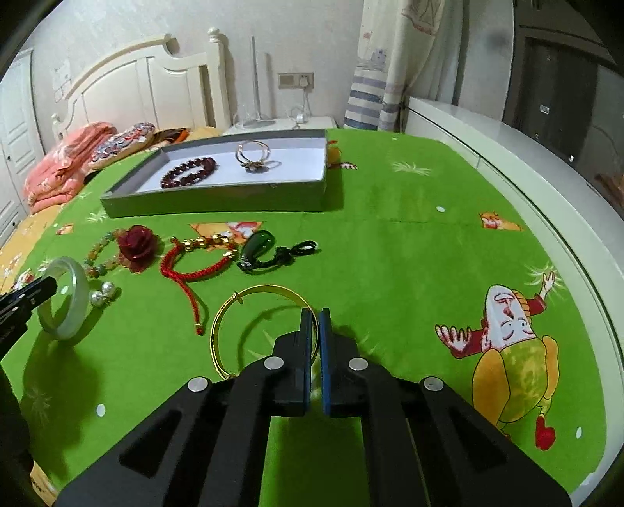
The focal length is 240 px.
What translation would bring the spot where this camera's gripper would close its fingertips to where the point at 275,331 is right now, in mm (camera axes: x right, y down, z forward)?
(-24, 8, 11)

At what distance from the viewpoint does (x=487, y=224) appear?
20.9cm

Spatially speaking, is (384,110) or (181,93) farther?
(181,93)

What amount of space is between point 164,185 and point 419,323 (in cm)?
32.4

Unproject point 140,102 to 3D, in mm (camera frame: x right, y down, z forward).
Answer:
(-981, -879, 880)

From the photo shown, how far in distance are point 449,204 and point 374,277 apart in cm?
14.8

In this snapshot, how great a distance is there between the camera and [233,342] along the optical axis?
13.4 centimetres

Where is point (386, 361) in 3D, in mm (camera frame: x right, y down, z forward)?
(41, 59, 124)

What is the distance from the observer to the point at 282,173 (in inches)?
10.84

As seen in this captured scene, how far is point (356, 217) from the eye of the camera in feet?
0.71

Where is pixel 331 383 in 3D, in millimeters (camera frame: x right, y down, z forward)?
(6, 41, 72)

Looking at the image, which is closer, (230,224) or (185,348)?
(185,348)

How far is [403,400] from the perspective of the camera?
65 mm

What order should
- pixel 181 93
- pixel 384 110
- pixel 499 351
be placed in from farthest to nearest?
1. pixel 181 93
2. pixel 384 110
3. pixel 499 351

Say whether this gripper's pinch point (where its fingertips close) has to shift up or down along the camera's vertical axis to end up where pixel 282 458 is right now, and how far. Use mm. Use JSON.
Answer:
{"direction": "down", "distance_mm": 63}

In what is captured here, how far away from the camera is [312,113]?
1.06 metres

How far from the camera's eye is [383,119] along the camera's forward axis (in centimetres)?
61.5

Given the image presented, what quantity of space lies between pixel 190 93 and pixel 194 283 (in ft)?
4.12

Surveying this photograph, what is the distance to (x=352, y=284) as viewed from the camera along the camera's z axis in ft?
0.54

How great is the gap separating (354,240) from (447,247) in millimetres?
83

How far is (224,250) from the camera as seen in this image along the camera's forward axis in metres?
0.19

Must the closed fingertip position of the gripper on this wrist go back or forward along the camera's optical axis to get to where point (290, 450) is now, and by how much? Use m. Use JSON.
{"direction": "back", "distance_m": 0.038}

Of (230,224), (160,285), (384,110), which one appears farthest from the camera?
(384,110)

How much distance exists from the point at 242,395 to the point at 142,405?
104 millimetres

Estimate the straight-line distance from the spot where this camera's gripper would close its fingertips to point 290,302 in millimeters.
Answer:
31

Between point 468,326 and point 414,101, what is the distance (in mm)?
648

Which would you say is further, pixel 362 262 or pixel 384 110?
pixel 384 110
